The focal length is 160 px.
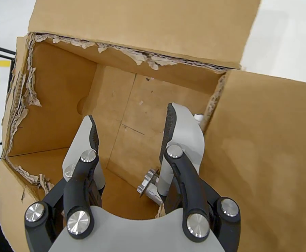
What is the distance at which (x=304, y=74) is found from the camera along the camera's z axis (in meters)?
0.217

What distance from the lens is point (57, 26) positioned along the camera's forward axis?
0.643 ft

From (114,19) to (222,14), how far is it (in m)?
0.104

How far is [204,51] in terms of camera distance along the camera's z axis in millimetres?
120

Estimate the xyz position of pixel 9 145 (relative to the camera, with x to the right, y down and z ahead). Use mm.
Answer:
(-263, 37, 285)

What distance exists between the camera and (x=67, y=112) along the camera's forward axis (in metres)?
0.362

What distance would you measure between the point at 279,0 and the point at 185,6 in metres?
0.210

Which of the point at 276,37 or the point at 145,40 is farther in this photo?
the point at 276,37

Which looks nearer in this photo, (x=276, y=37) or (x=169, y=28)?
(x=169, y=28)

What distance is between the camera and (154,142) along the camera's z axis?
32.2cm

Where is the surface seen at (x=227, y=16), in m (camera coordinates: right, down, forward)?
(0.052, -0.078, 0.110)

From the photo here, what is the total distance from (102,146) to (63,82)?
0.537 ft

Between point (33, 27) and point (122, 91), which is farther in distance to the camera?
point (122, 91)

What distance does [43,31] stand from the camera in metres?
0.212

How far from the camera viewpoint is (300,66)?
0.218 m

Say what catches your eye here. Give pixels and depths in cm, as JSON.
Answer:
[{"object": "box floor", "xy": [127, 142], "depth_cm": 35.1}]

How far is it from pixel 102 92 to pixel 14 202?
0.835 feet

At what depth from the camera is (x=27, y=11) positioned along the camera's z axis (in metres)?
1.744
